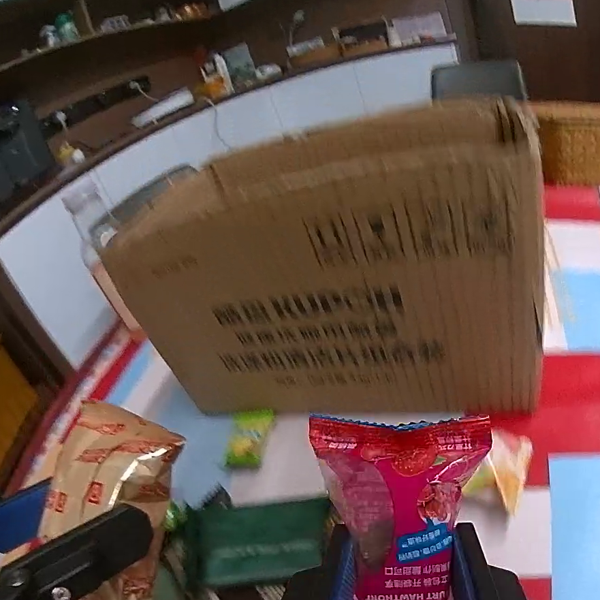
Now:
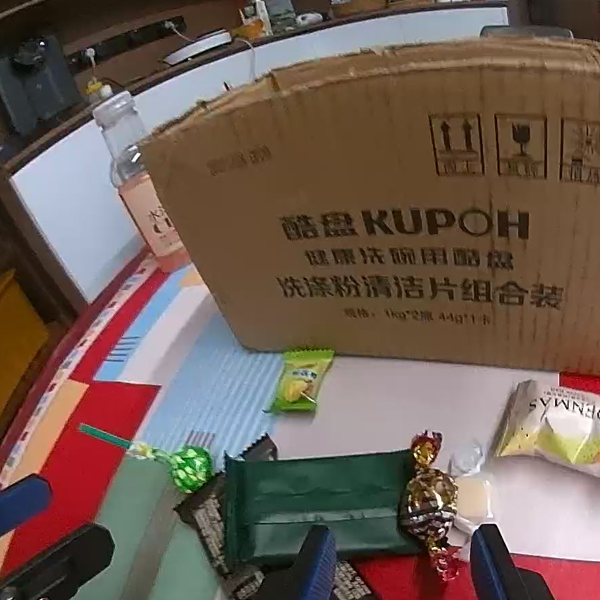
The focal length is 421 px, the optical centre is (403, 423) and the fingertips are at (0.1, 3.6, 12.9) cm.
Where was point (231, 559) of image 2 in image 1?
[195, 590]
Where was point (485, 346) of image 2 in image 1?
[393, 398]
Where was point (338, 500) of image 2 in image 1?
[274, 537]
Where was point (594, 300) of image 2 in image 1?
[474, 350]
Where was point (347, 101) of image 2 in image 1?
[244, 219]
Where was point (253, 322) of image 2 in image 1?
[207, 391]
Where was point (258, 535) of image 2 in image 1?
[211, 569]
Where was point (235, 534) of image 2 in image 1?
[195, 570]
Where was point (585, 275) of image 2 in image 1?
[459, 331]
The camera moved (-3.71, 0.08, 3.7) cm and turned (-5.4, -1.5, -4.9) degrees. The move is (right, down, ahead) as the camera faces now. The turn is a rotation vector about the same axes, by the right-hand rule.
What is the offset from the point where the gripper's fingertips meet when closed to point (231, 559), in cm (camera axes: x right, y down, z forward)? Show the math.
In image 1: (195, 590)
Lens distortion: too large to triangulate
Depth ~ 14.9 cm
Right of the camera ~ -6.7 cm
Down from the camera ~ 5.3 cm
From the fingertips = (right, down, depth) - fingertips = (-6.7, 5.3, 14.9) - (0.1, 3.6, 12.9) = (-6.8, 1.7, 2.0) cm
Between the fingers? no
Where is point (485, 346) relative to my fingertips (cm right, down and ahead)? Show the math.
In image 1: (393, 398)
Lens distortion: small
Without the rotation = (393, 398) rotated by (5.4, 1.5, 4.9) degrees = (408, 358)
Disparity in x = 408 - 485 = -77 px
Pixels from centre = 408 - 403 = 5 px
Depth = (focal length * move right - pixels from centre * move ahead) / disparity = (421 * (-3.71) - 5 * 3.7) / (-77) = (-1561.91 - 18.5) / (-77) = -1580.41 / (-77) = 20.5 cm
Right of the camera = (x - centre x) * depth / focal length = (485 - 403) * 20.5 / 421 = 4.0 cm
Down from the camera = (y - centre y) * depth / focal length = (346 - 423) * 20.5 / 421 = -3.7 cm
From the fingertips = (right, down, depth) - fingertips = (4.0, -3.7, 20.5) - (0.1, 3.6, 12.9) = (3.9, -7.3, 7.6) cm
Between the fingers? no
